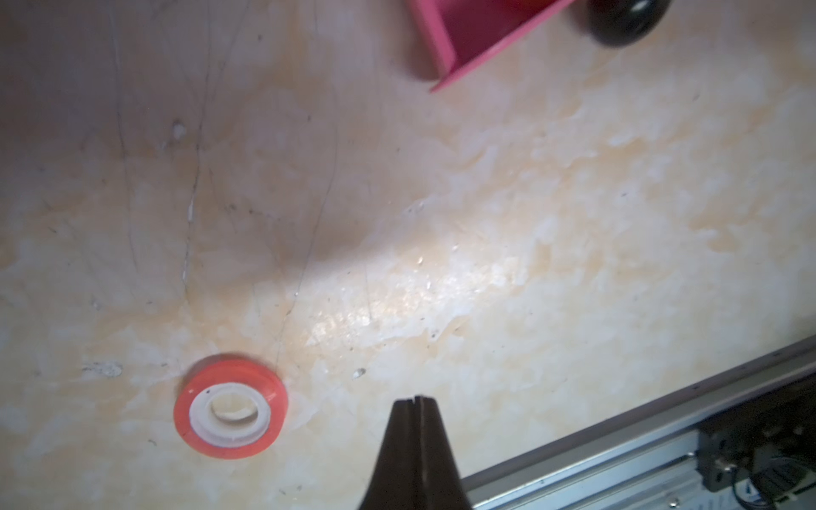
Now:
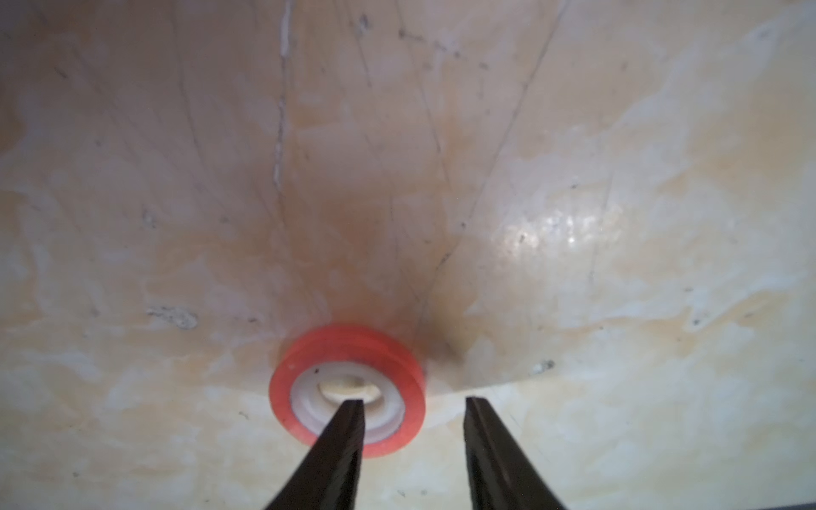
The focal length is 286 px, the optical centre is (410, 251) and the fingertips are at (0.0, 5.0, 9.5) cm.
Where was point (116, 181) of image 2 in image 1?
[75, 284]
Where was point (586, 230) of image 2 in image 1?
[361, 293]
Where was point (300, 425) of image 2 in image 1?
[197, 437]
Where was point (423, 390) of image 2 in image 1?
[285, 399]
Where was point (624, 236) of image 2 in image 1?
[381, 294]
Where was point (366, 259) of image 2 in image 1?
[240, 318]
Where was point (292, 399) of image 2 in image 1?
[190, 416]
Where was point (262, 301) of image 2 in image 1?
[171, 350]
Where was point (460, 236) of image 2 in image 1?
[294, 300]
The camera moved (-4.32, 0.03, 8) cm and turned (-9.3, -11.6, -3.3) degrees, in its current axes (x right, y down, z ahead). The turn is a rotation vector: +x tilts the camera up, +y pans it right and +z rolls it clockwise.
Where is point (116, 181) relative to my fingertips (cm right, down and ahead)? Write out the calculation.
Same point in image 1: (75, 284)
Lens distortion: small
With the camera's turn undone = (75, 284) rotated by (9.3, 11.6, 3.3) degrees = (187, 221)
Shift in x = 187 − 116 = 71 px
Pixels from centre = 187 − 410 = -223 px
Depth = (focal length × move right − pixels from centre × move ahead) / shift = (286 × (-4.32) − (-223) × 8) / 71 = (-1235.52 − (-1784)) / 71 = 548.48 / 71 = 7.7 cm
Right of the camera = (x − centre x) × depth / focal length = (116 − 410) × 7.7 / 286 = -7.9 cm
Down from the camera = (y − centre y) × depth / focal length = (181 − 251) × 7.7 / 286 = -1.9 cm
Offset = (right, down, depth) − fingertips = (-7.9, -1.9, 7.7) − (0.0, 5.0, 9.5) = (-7.9, -6.9, -1.8) cm
Between the fingers? no
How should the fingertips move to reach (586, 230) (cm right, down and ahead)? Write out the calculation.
Same point in image 1: (361, 293)
Lens distortion: small
With the camera's turn undone = (361, 293) rotated by (9.3, 11.6, 3.3) degrees = (419, 245)
Shift in x = 419 − 586 = -167 px
Pixels from centre = 419 − 410 = 9 px
Depth = (focal length × move right − pixels from centre × move ahead) / shift = (286 × (-4.32) − 9 × 8) / (-167) = (-1235.52 − 72) / (-167) = -1307.52 / (-167) = 7.8 cm
Right of the camera = (x − centre x) × depth / focal length = (586 − 410) × 7.8 / 286 = 4.8 cm
Down from the camera = (y − centre y) × depth / focal length = (230 − 251) × 7.8 / 286 = -0.6 cm
Offset = (right, down, depth) − fingertips = (4.8, -0.6, 7.8) − (0.0, 5.0, 9.5) = (4.8, -5.6, -1.7) cm
Between the fingers? no
